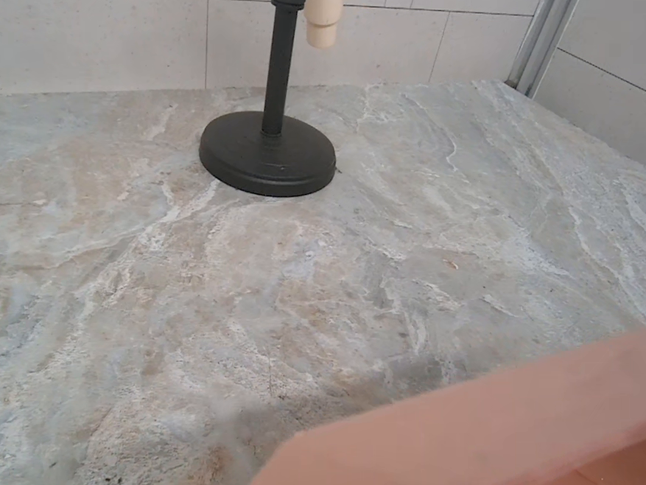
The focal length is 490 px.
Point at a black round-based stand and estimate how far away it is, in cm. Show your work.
Pixel: (285, 165)
Edges: (200, 143), (334, 165)
Size in pixels = sqrt((334 - 200)^2 + (165 - 143)^2) = 136 px
Real size: about 11.0 cm
Depth = focal length * real size / size in pixels = 490 * 11.0 / 136 = 39.6 cm
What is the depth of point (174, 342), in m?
0.265
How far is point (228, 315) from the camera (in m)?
0.285
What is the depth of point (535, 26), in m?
0.670
